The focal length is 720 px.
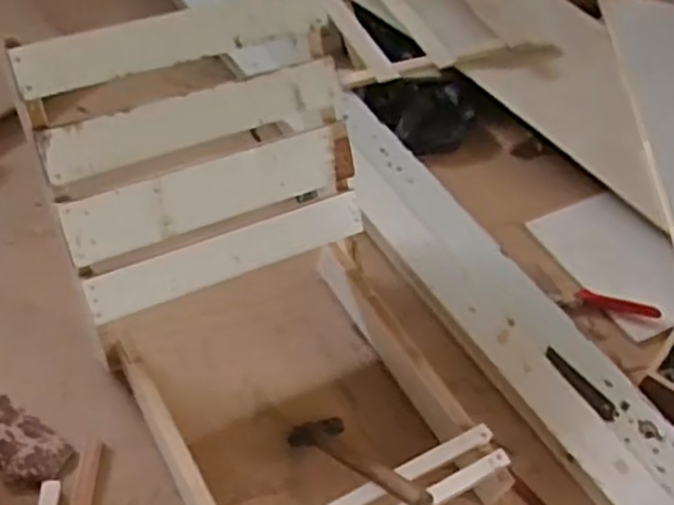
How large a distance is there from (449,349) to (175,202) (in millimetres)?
361

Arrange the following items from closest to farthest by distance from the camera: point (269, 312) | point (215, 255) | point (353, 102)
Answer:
1. point (215, 255)
2. point (269, 312)
3. point (353, 102)

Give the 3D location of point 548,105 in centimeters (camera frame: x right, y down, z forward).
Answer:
(31.7, -22.2, 115.7)

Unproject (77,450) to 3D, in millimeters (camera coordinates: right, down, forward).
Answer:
(-265, 202, 703)

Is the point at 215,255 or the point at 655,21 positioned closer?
the point at 215,255

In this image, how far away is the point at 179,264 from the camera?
74.6 centimetres

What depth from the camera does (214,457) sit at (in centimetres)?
71.5

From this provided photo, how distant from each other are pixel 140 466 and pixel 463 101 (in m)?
0.756

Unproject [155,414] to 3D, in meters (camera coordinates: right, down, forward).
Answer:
(-0.185, 0.165, 0.712)

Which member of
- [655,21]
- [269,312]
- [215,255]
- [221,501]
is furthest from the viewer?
[655,21]

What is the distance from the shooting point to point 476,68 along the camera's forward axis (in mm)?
1174

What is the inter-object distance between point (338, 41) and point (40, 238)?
61.3cm

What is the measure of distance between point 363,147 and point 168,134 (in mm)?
368

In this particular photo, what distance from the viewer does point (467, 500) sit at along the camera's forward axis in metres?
0.752

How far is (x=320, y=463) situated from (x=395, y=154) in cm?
46.0

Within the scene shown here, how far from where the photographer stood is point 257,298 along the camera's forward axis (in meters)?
0.856

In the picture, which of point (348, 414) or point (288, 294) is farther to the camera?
point (288, 294)

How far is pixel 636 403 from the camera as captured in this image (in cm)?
81.9

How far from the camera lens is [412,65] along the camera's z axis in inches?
44.33

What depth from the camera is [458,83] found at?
1174 mm

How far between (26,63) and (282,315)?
387mm

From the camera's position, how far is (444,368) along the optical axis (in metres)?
0.847

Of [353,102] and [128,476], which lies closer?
[128,476]
